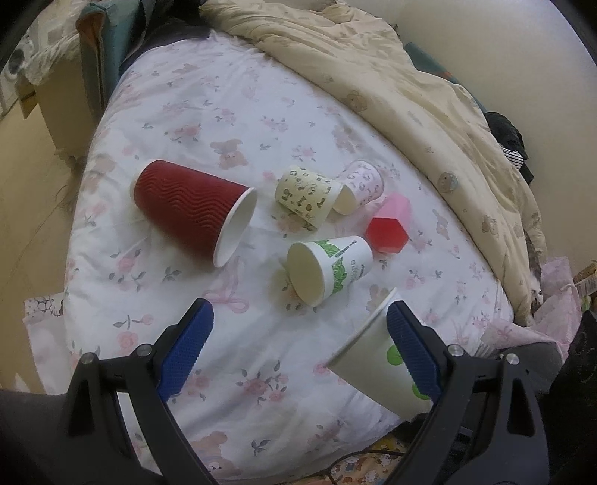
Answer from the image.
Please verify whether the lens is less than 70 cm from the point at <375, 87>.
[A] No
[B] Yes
[B]
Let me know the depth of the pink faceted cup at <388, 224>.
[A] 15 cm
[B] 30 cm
[B]
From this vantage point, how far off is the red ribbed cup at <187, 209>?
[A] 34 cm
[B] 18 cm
[B]
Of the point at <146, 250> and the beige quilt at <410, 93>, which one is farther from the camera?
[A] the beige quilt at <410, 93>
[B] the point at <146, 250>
[A]
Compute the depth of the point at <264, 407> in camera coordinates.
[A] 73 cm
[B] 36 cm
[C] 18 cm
[C]
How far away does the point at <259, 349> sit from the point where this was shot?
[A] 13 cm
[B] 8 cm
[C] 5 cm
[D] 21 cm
[D]
